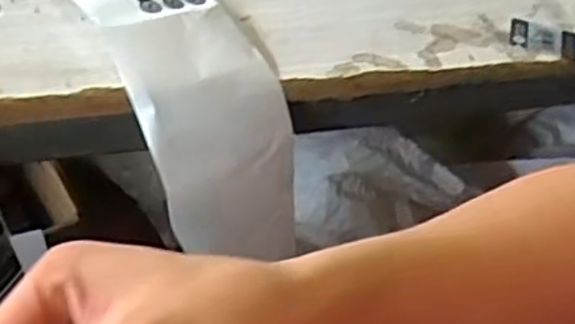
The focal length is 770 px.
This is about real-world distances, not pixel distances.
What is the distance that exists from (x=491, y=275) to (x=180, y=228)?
0.711 feet

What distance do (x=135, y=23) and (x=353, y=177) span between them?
36.3 centimetres

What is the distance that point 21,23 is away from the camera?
50.5cm

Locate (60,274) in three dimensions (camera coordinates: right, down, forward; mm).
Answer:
(-78, 39, 260)

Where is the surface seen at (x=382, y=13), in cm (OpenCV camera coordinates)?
(6.8, -10.8, 56.9)

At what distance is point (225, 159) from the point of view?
1.630 ft

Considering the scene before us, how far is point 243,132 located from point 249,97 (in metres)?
0.024

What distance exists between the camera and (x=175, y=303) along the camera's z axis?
0.250 m

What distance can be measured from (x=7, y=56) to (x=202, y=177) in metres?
0.153

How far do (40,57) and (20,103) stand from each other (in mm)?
43

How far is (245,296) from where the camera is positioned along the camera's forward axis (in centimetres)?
26.1

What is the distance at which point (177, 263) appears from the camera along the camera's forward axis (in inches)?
10.68

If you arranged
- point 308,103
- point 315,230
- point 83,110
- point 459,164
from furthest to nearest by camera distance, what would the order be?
point 459,164 > point 315,230 > point 308,103 > point 83,110

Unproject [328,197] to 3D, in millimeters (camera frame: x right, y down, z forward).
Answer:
(38, 35, 794)

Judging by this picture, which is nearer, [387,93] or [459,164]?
[387,93]

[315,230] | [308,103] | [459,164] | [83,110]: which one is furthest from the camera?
[459,164]

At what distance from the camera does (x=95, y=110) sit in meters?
0.476

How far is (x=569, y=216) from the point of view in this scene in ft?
1.245

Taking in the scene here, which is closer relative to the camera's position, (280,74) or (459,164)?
(280,74)

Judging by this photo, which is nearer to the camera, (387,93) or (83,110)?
(83,110)

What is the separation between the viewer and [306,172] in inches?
30.99

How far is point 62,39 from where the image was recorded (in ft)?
1.642
